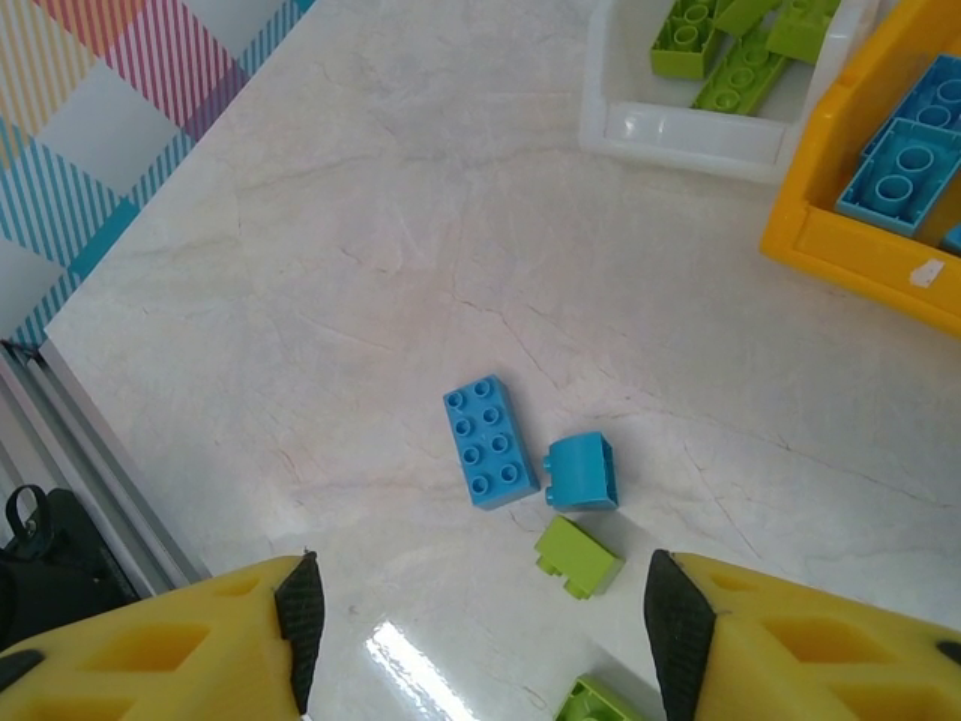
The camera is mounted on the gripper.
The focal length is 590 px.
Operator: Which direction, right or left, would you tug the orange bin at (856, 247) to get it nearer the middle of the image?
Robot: Left.
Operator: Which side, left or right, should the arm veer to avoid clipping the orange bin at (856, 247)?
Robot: Left.
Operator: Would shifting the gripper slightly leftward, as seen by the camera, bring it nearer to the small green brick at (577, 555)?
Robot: No.
